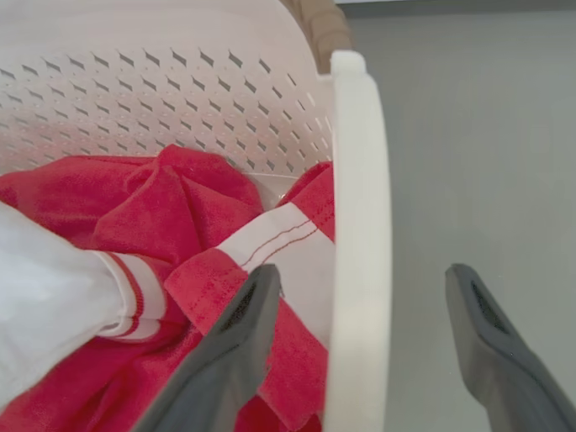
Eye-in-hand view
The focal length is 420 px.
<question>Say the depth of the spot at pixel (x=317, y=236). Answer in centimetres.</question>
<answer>15.4 cm</answer>
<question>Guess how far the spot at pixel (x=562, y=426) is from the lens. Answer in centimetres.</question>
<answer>5.6 cm</answer>
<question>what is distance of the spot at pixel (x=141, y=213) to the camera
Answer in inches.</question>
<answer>7.4 in</answer>
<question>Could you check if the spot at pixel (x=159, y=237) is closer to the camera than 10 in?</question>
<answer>yes</answer>
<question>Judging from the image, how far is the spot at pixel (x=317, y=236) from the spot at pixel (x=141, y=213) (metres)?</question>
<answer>0.080 m</answer>
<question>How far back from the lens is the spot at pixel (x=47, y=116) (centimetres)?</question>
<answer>23.5 cm</answer>
